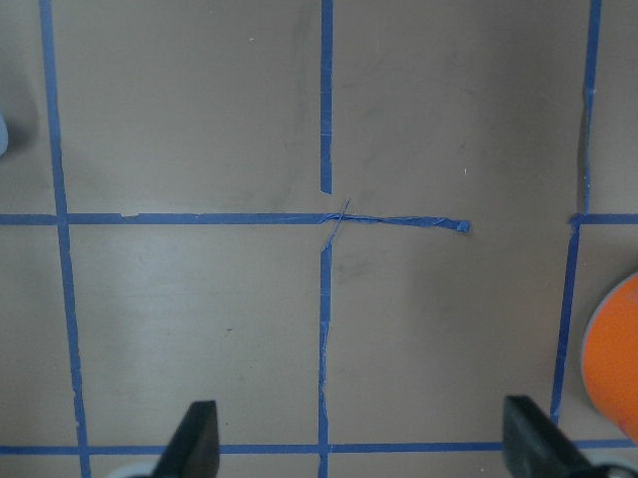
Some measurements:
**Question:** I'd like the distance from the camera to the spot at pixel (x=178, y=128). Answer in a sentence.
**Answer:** The camera sees the spot at pixel (x=178, y=128) at a depth of 42.1 cm.

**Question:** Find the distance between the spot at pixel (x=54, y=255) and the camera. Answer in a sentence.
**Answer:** In camera coordinates, the spot at pixel (x=54, y=255) has a depth of 43.8 cm.

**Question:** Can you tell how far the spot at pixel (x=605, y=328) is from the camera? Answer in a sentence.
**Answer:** From the lens, the spot at pixel (x=605, y=328) is about 42.6 cm away.

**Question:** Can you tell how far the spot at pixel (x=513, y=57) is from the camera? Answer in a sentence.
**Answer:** The spot at pixel (x=513, y=57) appears at a camera distance of 41.5 cm.

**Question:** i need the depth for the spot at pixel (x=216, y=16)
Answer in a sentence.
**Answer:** The distance between the lens and the spot at pixel (x=216, y=16) is 40.5 cm.

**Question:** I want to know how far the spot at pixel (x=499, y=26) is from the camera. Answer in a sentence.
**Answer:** From the lens, the spot at pixel (x=499, y=26) is about 41.0 cm away.

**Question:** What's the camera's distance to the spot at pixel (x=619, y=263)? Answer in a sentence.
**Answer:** Measured from the camera, the spot at pixel (x=619, y=263) is 44.9 cm away.

